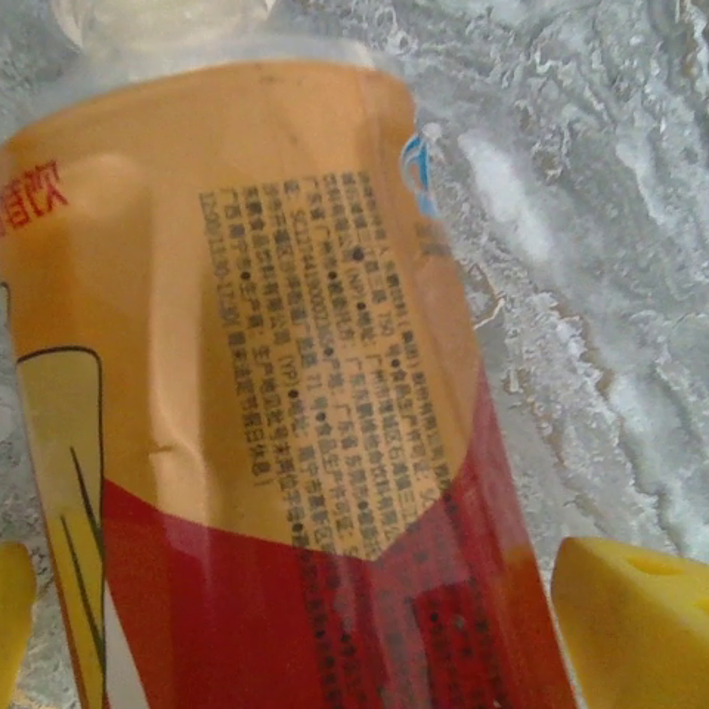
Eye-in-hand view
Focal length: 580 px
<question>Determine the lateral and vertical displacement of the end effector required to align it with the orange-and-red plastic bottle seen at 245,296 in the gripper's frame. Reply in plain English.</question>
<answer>Shift it 0.2 inches to the left and 2.1 inches up.</answer>
